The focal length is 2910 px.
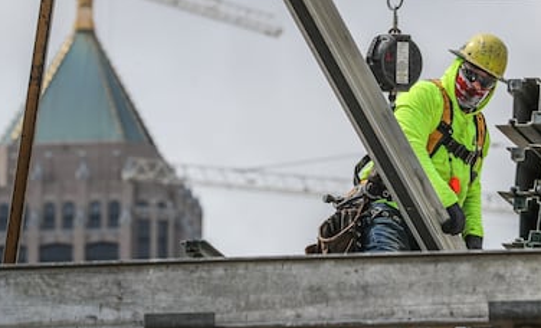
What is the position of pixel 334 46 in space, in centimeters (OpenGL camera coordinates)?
(38, 69, -1706)

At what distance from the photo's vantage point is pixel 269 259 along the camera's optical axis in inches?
573

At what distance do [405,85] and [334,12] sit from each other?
10.2 ft

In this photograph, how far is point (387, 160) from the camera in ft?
56.8

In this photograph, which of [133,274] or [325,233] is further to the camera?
[325,233]

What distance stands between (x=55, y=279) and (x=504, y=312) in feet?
7.60

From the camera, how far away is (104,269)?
14.8 m

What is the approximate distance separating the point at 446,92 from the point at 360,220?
99 centimetres

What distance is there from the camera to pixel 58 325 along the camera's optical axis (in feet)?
48.6

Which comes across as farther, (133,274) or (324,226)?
(324,226)

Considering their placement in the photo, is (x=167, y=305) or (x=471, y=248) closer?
(x=167, y=305)

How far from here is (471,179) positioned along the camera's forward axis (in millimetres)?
18749

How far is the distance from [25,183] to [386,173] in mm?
2508

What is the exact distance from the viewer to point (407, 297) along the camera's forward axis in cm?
1450

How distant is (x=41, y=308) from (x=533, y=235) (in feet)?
13.4

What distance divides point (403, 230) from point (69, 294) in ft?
12.6

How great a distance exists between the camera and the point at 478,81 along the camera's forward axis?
18.5 metres

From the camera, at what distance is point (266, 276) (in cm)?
1466

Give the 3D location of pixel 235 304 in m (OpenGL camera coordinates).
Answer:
(-0.18, -0.71, -14.66)

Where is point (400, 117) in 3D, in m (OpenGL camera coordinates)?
(0.81, 0.29, -18.00)

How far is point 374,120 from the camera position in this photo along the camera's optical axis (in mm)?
17216
